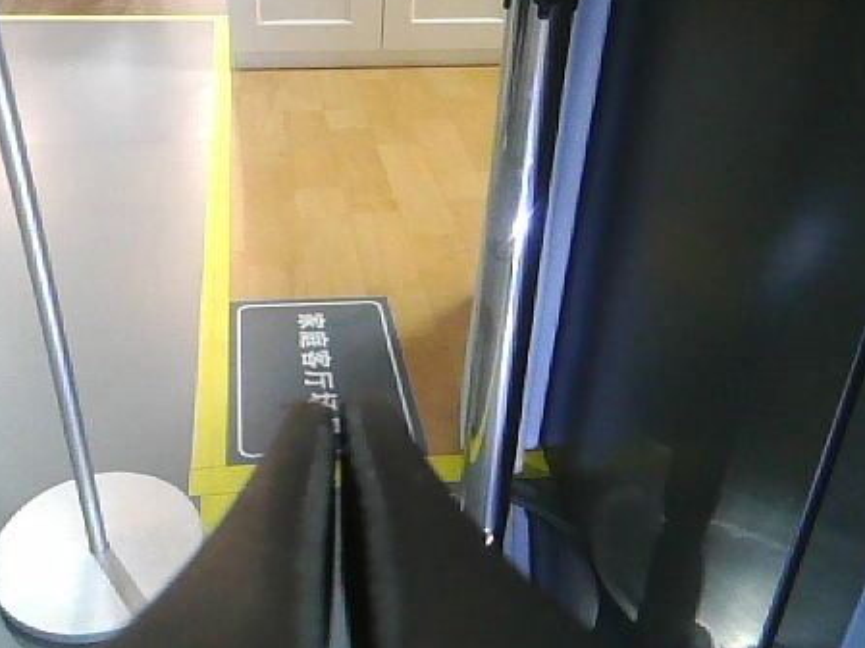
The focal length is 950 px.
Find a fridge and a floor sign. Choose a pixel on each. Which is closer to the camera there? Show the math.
Fridge: pixel (742, 226), depth ≈ 82.6 cm
Floor sign: pixel (318, 380), depth ≈ 159.4 cm
Compare the depths: 82.6 < 159.4
Closer to the camera: fridge
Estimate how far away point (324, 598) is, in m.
0.078
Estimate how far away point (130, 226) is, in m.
2.060
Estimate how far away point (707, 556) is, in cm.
91.6
